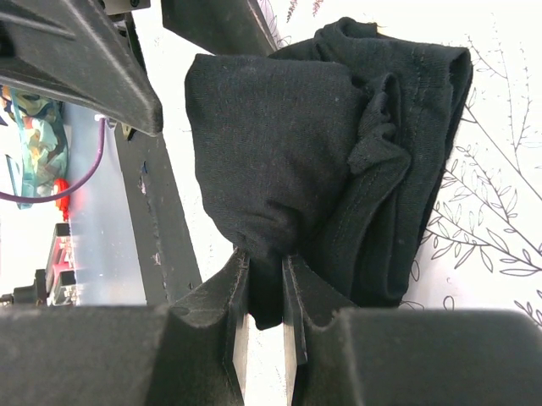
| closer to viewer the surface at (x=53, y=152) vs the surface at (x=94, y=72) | The surface at (x=94, y=72) |
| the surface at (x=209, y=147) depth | 12.0 centimeters |
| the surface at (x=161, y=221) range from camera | 30.6 centimeters |
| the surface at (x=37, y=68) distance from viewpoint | 12.0 centimeters |
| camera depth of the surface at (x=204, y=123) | 11.7 centimeters |
